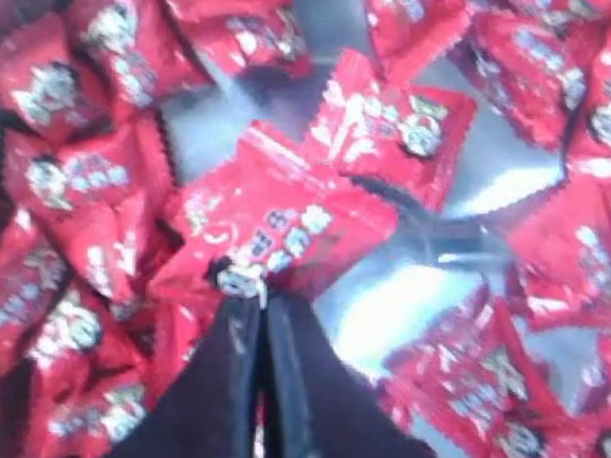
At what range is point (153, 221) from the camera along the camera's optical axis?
188mm

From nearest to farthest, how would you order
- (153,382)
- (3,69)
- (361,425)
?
(361,425), (3,69), (153,382)

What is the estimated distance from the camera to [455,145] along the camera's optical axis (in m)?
0.181

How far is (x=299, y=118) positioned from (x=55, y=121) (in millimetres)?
64

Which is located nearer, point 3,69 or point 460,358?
point 3,69

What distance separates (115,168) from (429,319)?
9.5 centimetres

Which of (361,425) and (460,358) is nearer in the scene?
(361,425)

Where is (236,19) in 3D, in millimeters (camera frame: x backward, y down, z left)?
(-167, -51, 17)

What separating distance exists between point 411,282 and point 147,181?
7.8 centimetres

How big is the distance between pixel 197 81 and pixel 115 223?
0.043 metres

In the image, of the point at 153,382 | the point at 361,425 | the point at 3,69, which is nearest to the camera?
the point at 361,425

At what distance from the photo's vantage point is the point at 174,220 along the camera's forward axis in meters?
0.189

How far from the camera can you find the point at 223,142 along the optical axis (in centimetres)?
19.3

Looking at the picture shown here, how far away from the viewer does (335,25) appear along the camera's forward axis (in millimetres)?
186

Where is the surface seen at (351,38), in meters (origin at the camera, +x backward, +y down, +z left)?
(-0.187, -0.051, -0.012)

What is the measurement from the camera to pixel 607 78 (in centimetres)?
17.1

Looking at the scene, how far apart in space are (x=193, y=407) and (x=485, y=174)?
13.3 cm

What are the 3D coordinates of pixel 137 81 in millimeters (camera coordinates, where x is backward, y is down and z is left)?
(-170, -36, 41)

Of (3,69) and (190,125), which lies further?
(190,125)

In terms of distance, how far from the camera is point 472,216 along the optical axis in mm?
197

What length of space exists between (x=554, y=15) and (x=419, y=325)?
3.52 inches

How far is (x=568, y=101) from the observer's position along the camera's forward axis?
0.556ft

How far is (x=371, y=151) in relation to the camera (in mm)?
177
